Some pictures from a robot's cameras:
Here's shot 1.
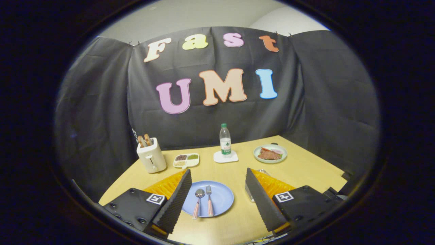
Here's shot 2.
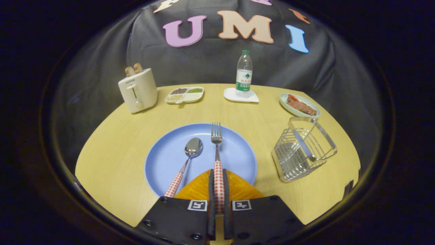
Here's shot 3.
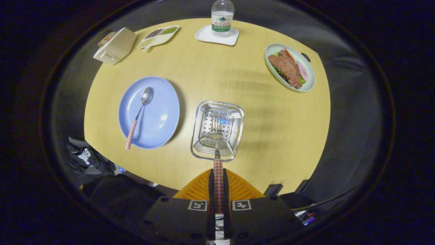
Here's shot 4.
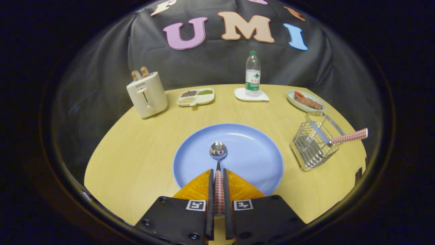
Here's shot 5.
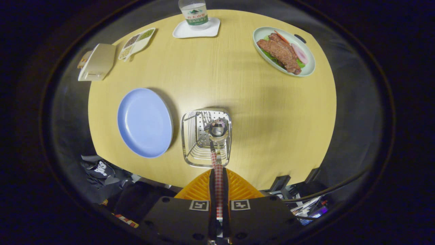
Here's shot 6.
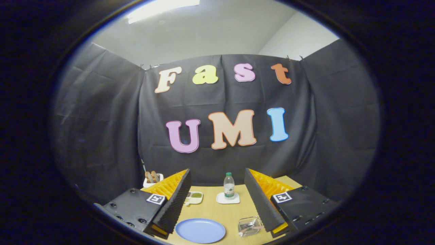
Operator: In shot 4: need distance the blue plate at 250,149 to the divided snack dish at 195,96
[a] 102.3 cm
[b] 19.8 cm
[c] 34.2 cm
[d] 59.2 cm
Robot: [c] 34.2 cm
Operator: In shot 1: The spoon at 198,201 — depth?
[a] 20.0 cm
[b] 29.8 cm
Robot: [b] 29.8 cm
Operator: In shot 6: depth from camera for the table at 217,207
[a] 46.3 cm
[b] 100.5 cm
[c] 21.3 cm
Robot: [a] 46.3 cm
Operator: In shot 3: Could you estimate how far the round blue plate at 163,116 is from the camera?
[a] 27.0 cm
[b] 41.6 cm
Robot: [a] 27.0 cm
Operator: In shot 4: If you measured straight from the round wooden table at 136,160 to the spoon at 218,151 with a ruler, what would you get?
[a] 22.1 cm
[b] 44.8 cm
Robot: [a] 22.1 cm
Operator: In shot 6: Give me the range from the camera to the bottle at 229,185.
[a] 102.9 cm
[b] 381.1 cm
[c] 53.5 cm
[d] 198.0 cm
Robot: [c] 53.5 cm
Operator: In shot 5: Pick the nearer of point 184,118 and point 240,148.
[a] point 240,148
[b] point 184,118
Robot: [b] point 184,118
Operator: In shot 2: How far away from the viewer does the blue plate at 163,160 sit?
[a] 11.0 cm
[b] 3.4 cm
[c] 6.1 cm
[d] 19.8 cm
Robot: [d] 19.8 cm
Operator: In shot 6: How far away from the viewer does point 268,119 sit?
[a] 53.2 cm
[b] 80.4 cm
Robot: [b] 80.4 cm
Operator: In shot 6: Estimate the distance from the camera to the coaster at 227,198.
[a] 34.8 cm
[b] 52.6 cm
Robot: [b] 52.6 cm
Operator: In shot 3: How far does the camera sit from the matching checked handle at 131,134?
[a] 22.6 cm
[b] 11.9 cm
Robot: [a] 22.6 cm
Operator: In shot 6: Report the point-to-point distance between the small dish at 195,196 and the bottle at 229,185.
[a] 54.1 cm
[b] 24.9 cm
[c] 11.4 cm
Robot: [b] 24.9 cm
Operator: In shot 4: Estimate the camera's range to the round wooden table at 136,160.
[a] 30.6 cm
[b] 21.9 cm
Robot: [b] 21.9 cm
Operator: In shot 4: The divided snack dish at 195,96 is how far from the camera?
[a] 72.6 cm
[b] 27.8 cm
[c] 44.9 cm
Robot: [c] 44.9 cm
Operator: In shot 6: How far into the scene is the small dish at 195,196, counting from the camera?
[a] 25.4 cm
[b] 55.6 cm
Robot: [b] 55.6 cm
